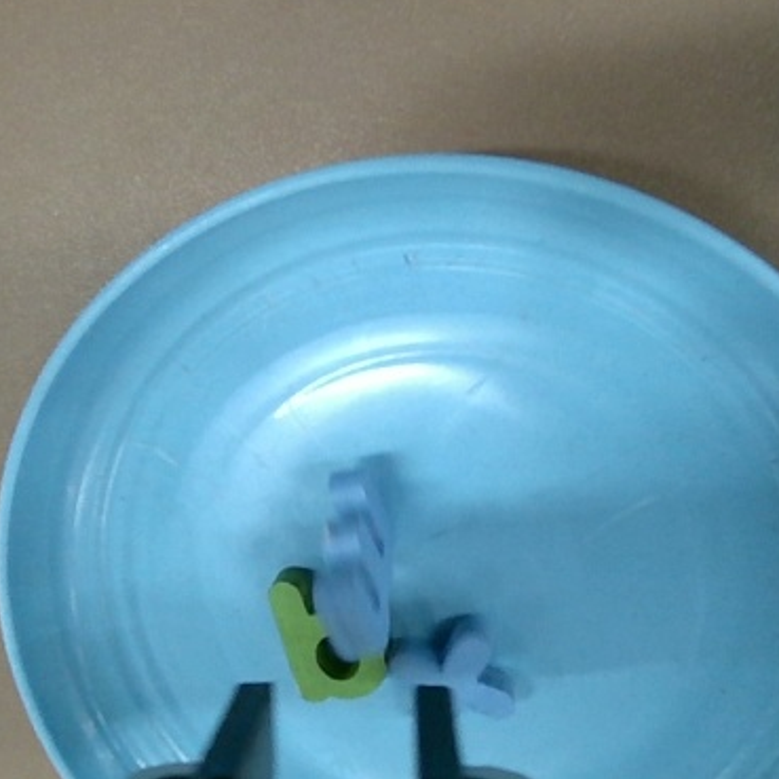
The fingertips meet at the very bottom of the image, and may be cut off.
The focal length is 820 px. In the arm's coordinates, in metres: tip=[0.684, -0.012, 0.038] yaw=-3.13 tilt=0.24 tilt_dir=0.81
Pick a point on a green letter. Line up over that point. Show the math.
Green letter: pixel (321, 651)
Going straight down, the gripper lands at: (367, 685)
Error right in the picture ≈ -0.012 m
Error up in the picture ≈ 0.006 m
Picture right, in the arm's axes = (cos(yaw), sin(yaw)) = (cos(-3.13), sin(-3.13)) = (-1.000, -0.012)
Picture up, in the arm's axes = (-sin(yaw), cos(yaw)) = (0.012, -1.000)
Move = error right * picture right + error up * picture up = -0.012 * (-1.000, -0.012) + 0.006 * (0.012, -1.000) = (0.012, -0.006) m
New position = tip + move = (0.684, -0.012) + (0.012, -0.006) = (0.696, -0.018) m
Length of the move = sqrt(0.012^2 + (-0.006)^2) = 0.013 m
Lined up to begin with (within 0.02 m)? 0.013 < 0.02, so yes
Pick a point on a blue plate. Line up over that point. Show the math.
Blue plate: pixel (659, 359)
Going straight down, the gripper lands at: (367, 685)
Error right in the picture ≈ 0.062 m
Error up in the picture ≈ 0.076 m
Picture right, in the arm's axes = (cos(yaw), sin(yaw)) = (cos(-3.13), sin(-3.13)) = (-1.000, -0.012)
Picture up, in the arm's axes = (-sin(yaw), cos(yaw)) = (0.012, -1.000)
Move = error right * picture right + error up * picture up = 0.062 * (-1.000, -0.012) + 0.076 * (0.012, -1.000) = (-0.061, -0.077) m
New position = tip + move = (0.684, -0.012) + (-0.061, -0.077) = (0.623, -0.089) m
Length of the move = sqrt((-0.061)^2 + (-0.077)^2) = 0.098 m
Lined up to begin with (within 0.02 m)? 0.098 >= 0.02, so no
